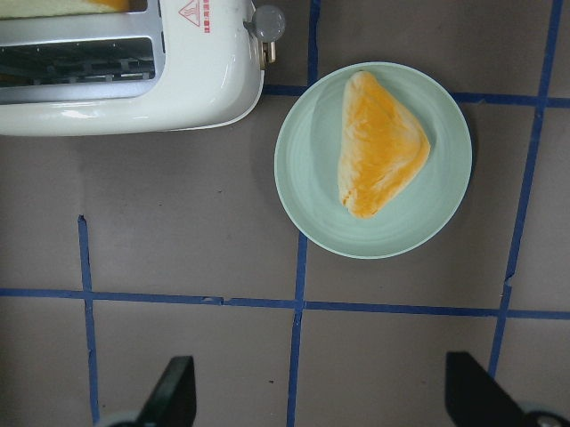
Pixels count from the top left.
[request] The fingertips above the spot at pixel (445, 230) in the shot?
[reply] no
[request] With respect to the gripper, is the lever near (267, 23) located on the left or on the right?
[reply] left
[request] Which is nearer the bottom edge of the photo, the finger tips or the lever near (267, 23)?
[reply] the finger tips
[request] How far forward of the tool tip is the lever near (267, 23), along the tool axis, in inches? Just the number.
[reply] 5.7
